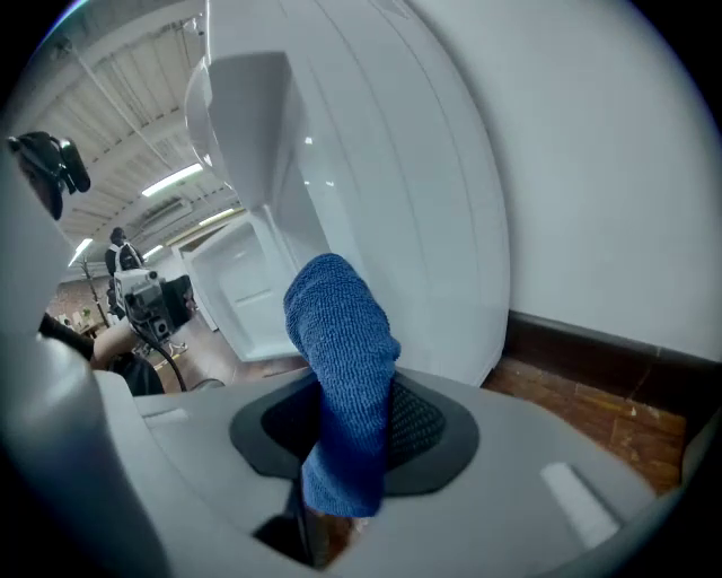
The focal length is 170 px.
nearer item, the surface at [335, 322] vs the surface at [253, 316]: The surface at [335, 322]
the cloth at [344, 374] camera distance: 57 mm
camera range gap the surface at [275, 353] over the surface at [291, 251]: 120 mm
